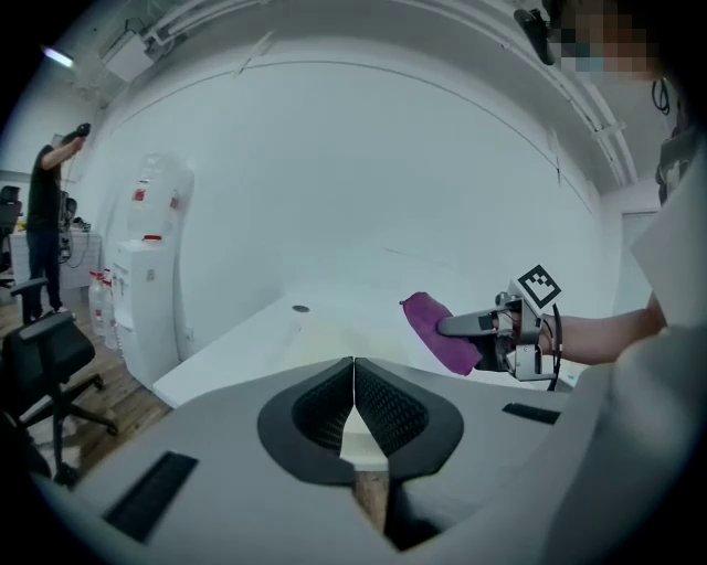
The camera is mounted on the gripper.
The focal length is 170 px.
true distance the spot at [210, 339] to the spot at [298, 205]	889 millimetres
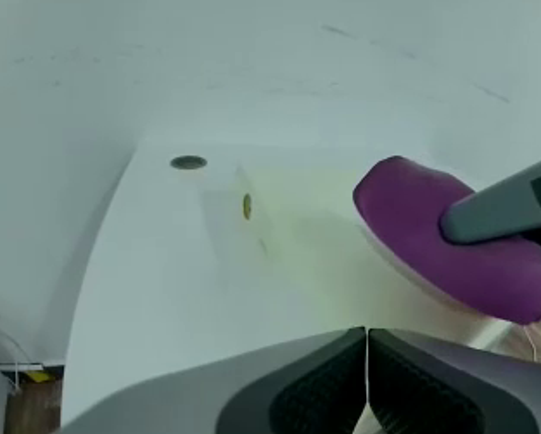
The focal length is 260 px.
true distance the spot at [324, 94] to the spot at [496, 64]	798 millimetres
